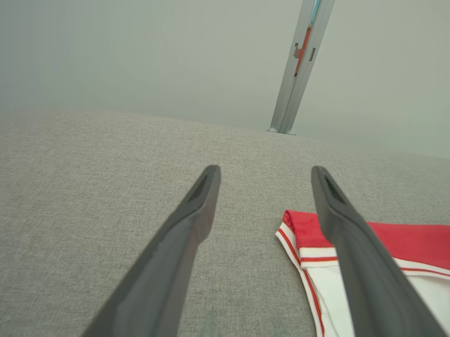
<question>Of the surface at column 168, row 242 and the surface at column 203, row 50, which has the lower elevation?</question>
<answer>The surface at column 203, row 50 is lower.</answer>
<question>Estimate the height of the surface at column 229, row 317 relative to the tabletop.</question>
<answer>Its height is 0 mm.</answer>
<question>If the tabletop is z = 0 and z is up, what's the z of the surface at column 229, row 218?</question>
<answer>It's 0 mm up.</answer>
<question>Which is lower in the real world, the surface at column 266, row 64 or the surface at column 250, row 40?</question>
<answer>The surface at column 266, row 64 is lower.</answer>
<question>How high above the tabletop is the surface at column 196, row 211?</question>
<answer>Its height is 125 mm.</answer>
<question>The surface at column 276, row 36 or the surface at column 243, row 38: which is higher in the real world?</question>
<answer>It's the surface at column 276, row 36.</answer>
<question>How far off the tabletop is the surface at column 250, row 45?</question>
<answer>Its height is 86 mm.</answer>
